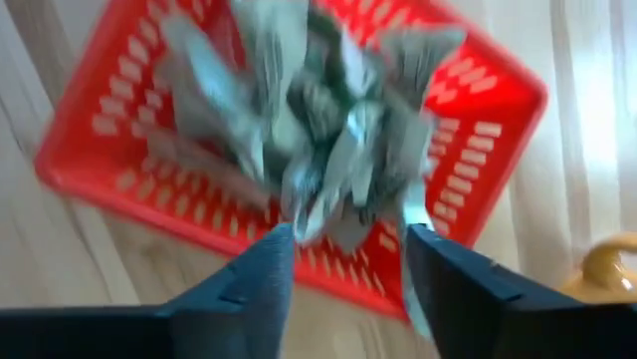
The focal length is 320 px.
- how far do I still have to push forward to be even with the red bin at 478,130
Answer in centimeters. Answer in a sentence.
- Only counting the approach direction, the red bin at 478,130 is forward of the fingertip plane by 5.5 cm.
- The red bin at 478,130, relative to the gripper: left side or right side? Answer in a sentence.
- To grasp the red bin at 478,130, the jaws have to slide right.
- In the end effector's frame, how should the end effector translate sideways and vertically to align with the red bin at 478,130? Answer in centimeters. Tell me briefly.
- You'd move 6.2 cm to the right and 2.5 cm up.
